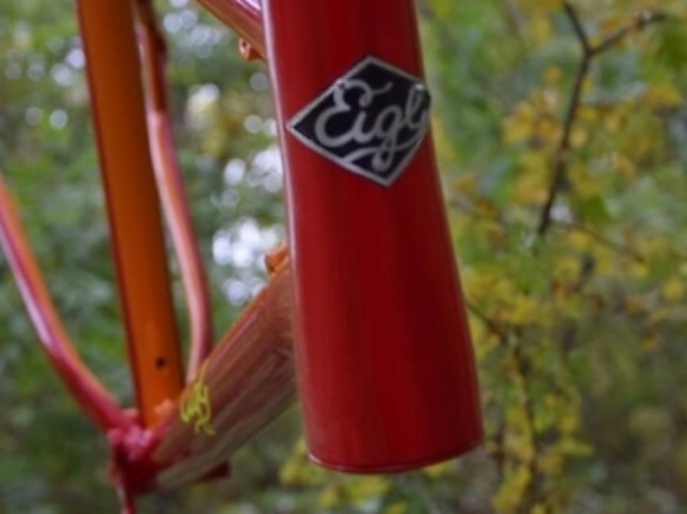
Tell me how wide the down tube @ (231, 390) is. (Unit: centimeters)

About 4.5 cm.

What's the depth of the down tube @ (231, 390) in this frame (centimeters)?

113.5 cm from the camera.

